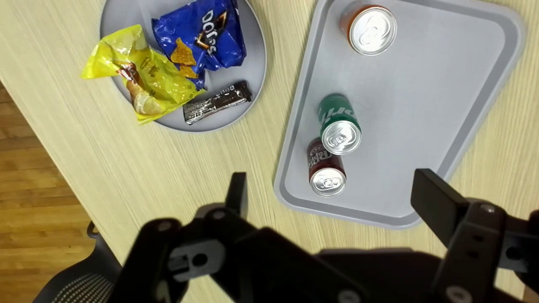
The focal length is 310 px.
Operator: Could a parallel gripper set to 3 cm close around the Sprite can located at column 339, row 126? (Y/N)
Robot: N
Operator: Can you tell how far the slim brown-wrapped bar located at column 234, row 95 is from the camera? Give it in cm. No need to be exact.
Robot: 51
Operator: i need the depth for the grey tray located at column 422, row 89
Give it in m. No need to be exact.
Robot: 0.49
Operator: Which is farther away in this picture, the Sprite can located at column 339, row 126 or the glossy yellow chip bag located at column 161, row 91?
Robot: glossy yellow chip bag
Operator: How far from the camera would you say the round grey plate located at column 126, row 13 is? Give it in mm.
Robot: 477
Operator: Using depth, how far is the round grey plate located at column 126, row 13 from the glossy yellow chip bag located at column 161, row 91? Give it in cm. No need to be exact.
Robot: 13
